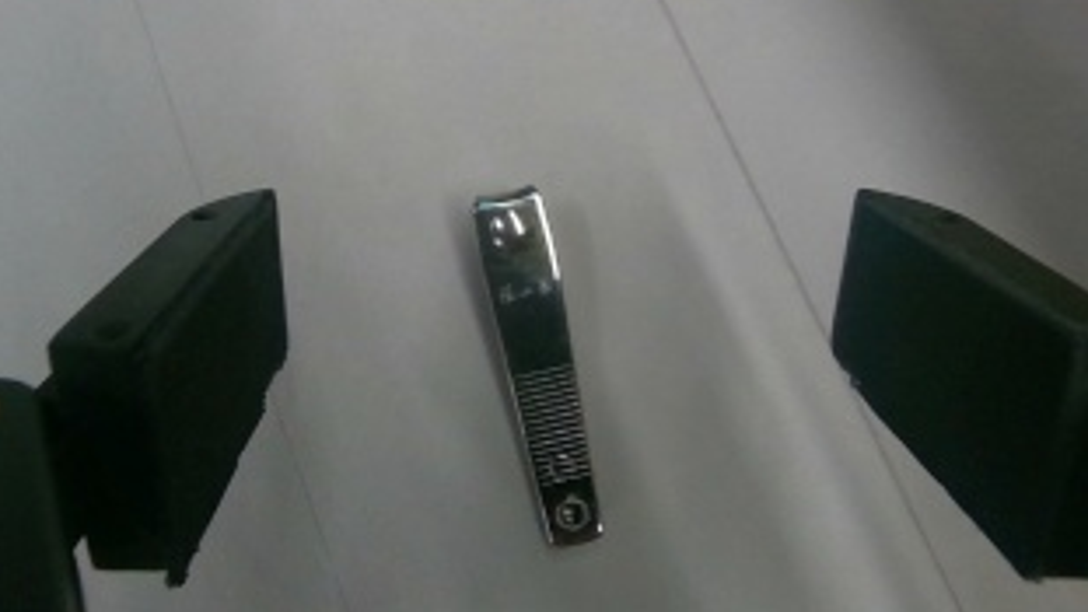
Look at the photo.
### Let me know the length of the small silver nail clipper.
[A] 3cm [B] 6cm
B

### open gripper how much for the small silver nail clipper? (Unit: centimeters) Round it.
1cm

